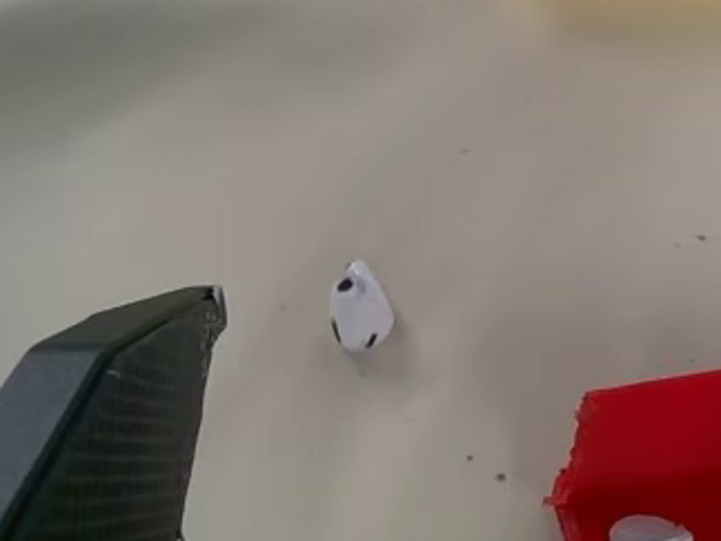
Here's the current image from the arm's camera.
The picture puts the loose earbud seen at 361,308 at a depth of 23.1 centimeters.
From the lens, point 119,435 is about 7.7 centimeters away.
Comparing how far point 608,297 and point 156,493 are from the camera, the farther is point 608,297.
Depth-wise, of point 508,348 and point 159,364, the nearer is point 159,364.
Point 508,348 and the loose earbud seen at 361,308 are 4.0 centimeters apart.
Of the pair point 368,357 and point 599,530, the one farther out is point 368,357.
A straight line from point 156,493 to point 119,435 would be 1.0 centimeters long.
